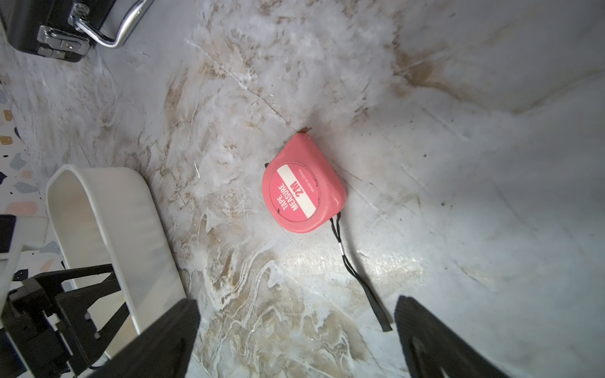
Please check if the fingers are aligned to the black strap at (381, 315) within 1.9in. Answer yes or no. No.
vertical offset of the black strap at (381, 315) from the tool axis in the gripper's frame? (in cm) Down: 6.3cm.
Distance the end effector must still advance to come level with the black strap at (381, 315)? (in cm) 4.0cm.
